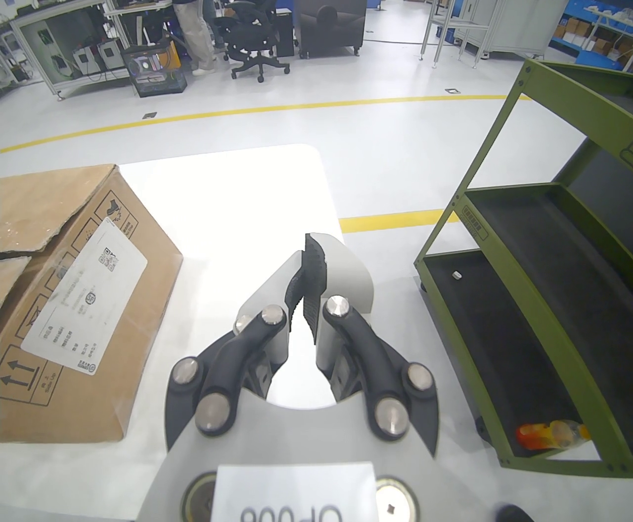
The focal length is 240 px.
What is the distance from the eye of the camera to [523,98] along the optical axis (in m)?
2.021

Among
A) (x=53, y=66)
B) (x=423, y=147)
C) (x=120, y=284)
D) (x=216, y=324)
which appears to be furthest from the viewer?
(x=53, y=66)

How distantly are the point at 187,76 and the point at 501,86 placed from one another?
3.320 metres

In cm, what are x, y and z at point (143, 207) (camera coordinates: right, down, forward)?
(-19.6, -5.6, 28.9)

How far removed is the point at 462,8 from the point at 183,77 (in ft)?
10.703

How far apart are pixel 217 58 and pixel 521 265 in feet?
12.201

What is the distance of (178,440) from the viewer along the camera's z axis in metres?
0.053

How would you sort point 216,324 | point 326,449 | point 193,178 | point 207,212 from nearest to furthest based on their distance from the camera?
point 326,449 → point 216,324 → point 207,212 → point 193,178

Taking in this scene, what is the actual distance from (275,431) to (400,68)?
330.0 cm

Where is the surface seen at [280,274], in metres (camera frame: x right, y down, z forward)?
(-0.011, 0.010, 0.108)

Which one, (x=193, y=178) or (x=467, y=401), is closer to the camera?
(x=193, y=178)

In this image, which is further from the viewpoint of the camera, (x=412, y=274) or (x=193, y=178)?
(x=412, y=274)

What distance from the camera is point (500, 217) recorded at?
602 millimetres

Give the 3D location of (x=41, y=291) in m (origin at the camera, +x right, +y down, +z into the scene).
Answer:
(-0.194, 0.029, 0.166)

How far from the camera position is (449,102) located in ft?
6.414

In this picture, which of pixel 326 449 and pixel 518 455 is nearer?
pixel 326 449

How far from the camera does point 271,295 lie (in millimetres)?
97

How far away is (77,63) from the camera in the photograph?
2326mm

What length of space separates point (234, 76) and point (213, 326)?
2904 mm

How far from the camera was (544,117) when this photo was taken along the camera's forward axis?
5.915 ft

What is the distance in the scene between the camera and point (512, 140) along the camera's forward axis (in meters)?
1.602

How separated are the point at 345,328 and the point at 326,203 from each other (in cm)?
35.3

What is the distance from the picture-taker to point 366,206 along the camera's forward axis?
1285 millimetres
